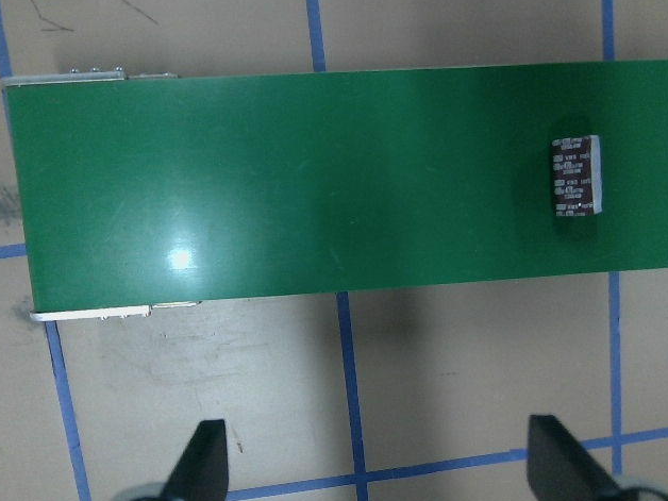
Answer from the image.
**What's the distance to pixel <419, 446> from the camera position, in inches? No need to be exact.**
roughly 17 inches

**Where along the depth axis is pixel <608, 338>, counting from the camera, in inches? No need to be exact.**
roughly 17 inches

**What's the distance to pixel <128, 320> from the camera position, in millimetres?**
roughly 412 millimetres

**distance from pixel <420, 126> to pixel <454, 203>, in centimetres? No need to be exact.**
roughly 6 centimetres

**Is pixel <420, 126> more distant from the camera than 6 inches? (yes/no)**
yes

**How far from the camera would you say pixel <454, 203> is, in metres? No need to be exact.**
roughly 0.35 metres

